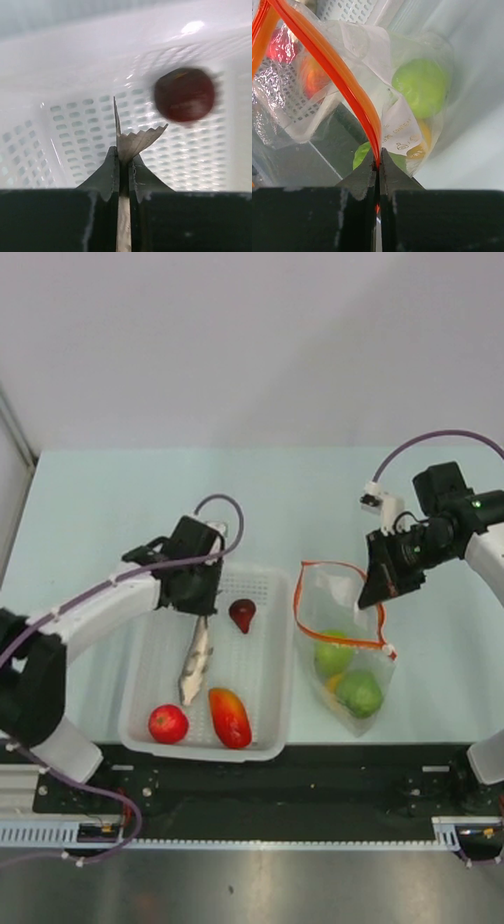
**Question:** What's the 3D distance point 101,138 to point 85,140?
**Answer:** about 1.5 cm

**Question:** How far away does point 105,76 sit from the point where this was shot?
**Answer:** about 16.3 cm

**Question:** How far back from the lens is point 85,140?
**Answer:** about 20.0 cm

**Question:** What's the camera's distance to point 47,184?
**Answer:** about 19.2 cm

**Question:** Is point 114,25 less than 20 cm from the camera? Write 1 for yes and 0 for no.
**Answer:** 1

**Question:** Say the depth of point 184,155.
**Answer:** about 21.8 cm

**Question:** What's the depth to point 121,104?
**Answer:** about 19.0 cm

